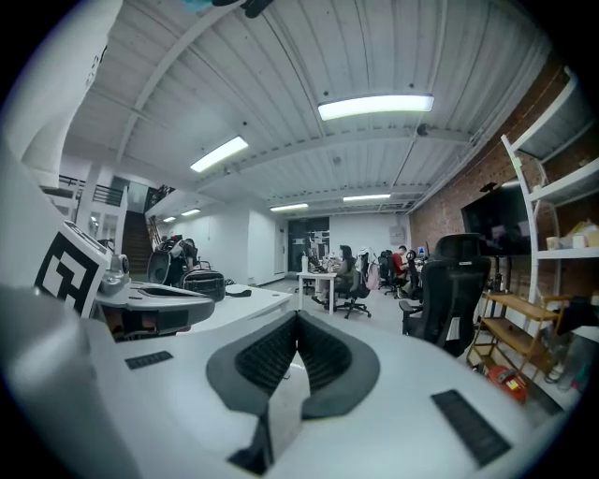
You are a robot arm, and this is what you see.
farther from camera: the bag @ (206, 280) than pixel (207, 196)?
nope

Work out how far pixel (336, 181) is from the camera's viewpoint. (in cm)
314.4 cm

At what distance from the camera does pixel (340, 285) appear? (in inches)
85.4 in

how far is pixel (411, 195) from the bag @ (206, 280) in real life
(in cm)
471.4 cm

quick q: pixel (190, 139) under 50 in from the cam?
nope

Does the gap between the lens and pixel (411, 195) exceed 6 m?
nope

